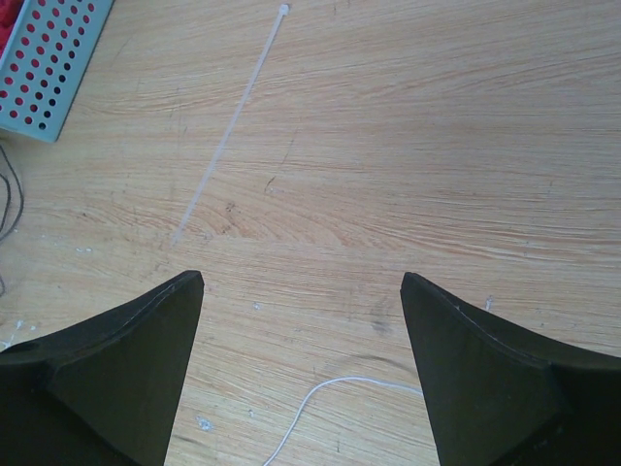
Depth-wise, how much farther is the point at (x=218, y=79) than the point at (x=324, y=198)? Relative to the point at (x=324, y=198), the point at (x=218, y=79) is further back by 62 mm.
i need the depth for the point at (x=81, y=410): From the look of it, the point at (x=81, y=410) is 71 mm from the camera.
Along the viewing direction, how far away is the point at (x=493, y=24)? The point at (x=493, y=24) has a depth from the camera of 280 mm.
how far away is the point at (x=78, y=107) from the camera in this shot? Looking through the camera, the point at (x=78, y=107) is about 440 mm away.
